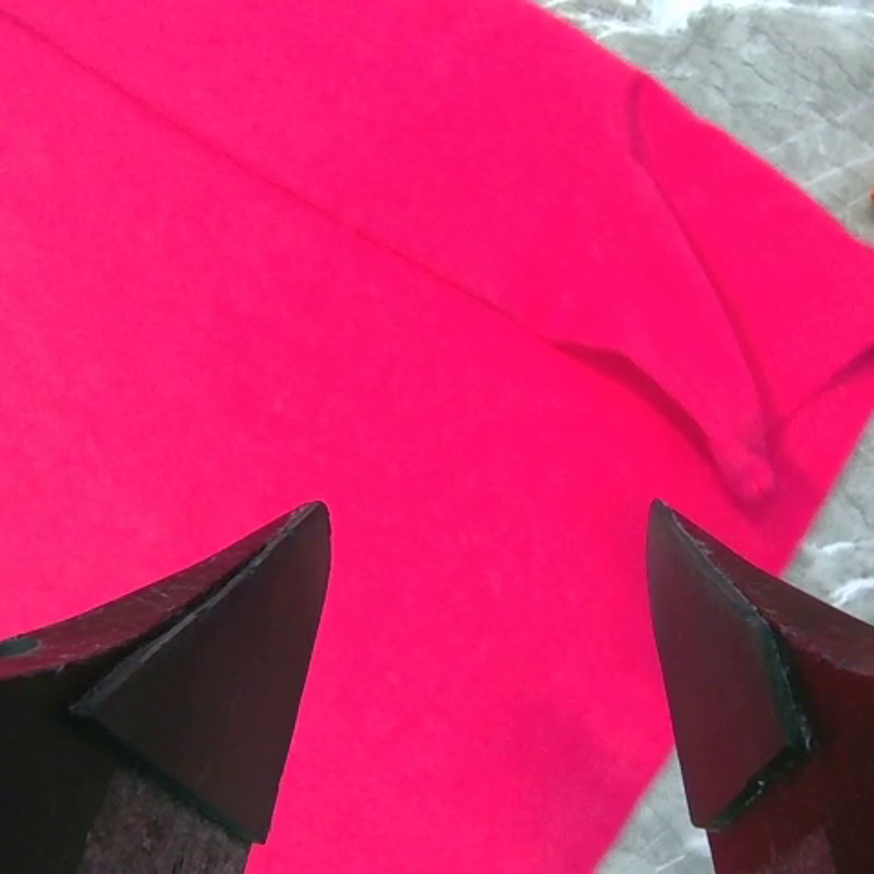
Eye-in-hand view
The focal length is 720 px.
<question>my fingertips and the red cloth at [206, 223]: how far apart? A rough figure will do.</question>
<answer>18 centimetres</answer>
